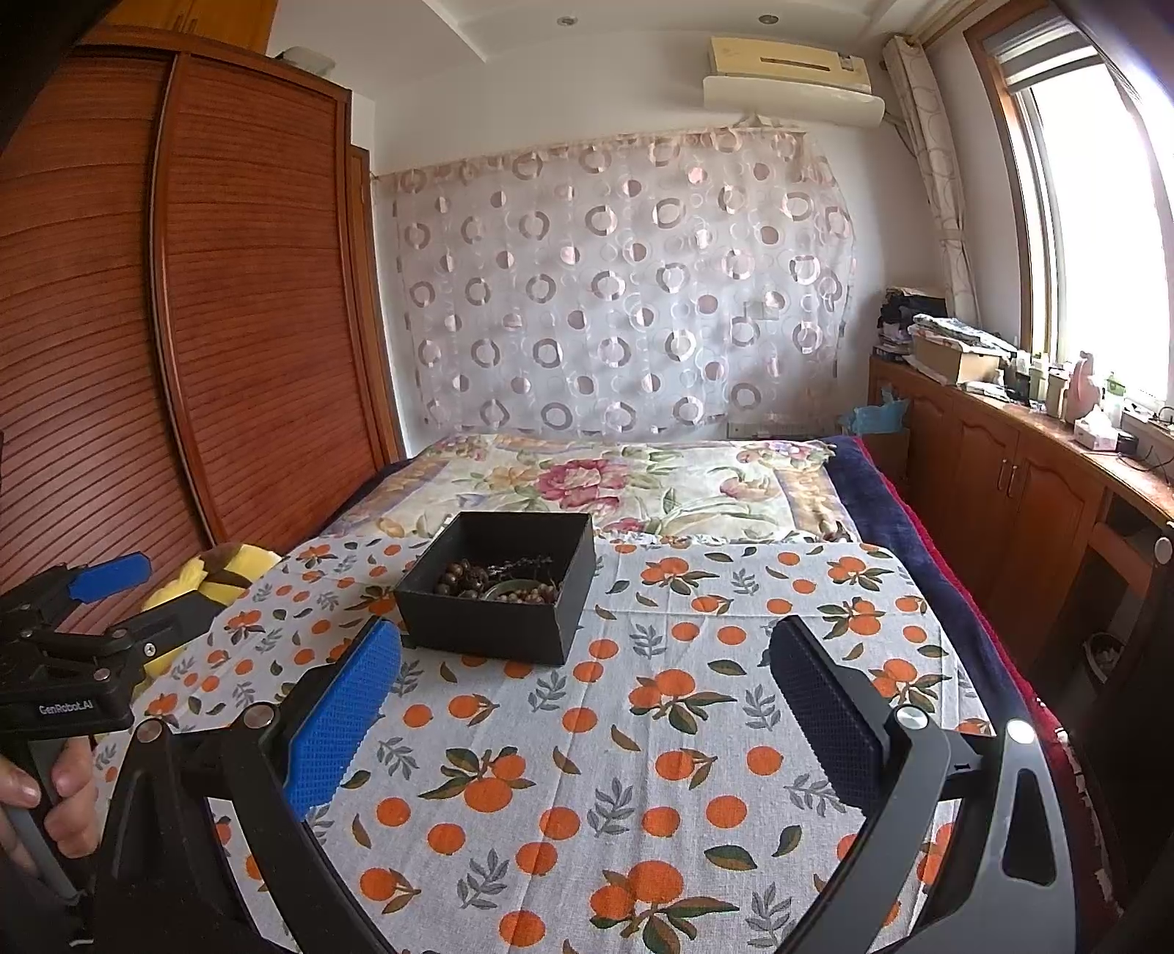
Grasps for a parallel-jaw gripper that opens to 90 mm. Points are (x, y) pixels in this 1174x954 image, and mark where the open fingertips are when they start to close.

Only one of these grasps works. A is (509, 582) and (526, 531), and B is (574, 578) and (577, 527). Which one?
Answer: A

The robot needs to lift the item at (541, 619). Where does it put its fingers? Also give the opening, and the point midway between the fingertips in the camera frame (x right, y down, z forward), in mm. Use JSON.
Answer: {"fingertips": [[553, 598], [599, 598]], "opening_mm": 35, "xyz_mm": [-7, 77, 331]}

